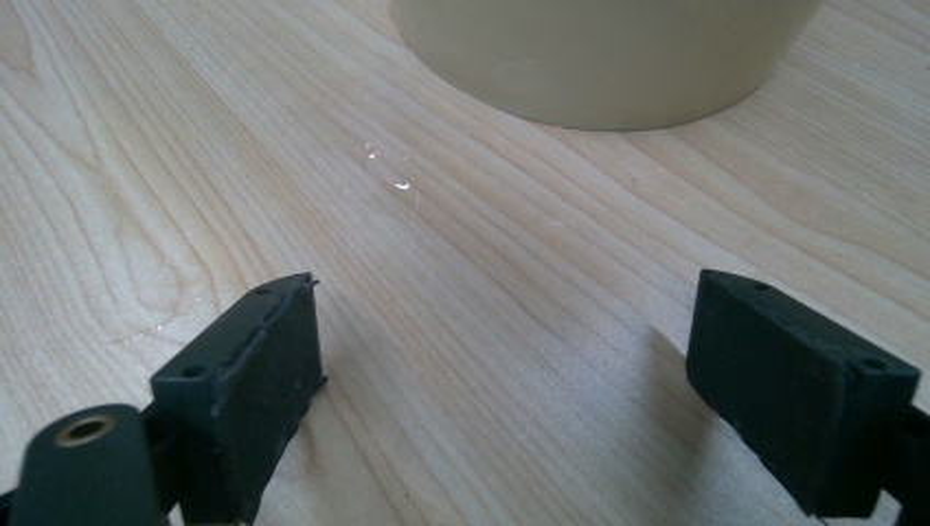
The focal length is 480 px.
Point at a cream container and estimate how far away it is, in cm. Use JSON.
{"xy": [602, 53], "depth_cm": 11.4}
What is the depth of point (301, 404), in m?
0.086
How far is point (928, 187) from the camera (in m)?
0.126
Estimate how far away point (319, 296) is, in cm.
11.0
